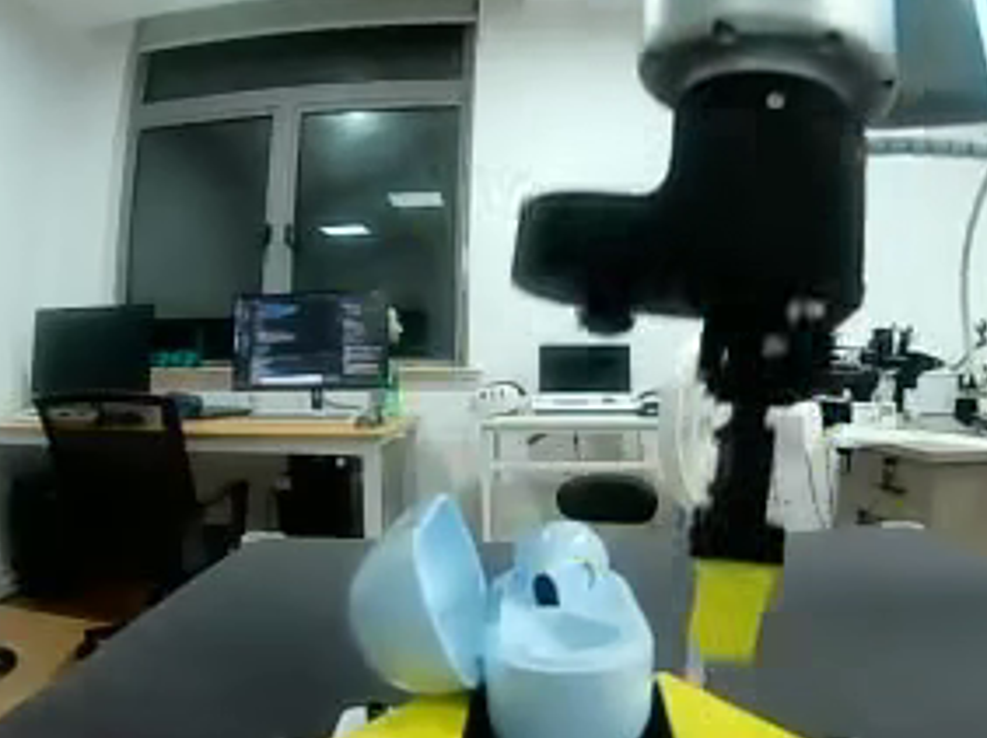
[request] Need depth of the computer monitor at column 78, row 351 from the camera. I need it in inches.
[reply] It's about 83.5 inches away.
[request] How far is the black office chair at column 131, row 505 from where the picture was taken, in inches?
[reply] About 63.0 inches.
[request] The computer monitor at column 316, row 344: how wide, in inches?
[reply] Maybe 12.1 inches.
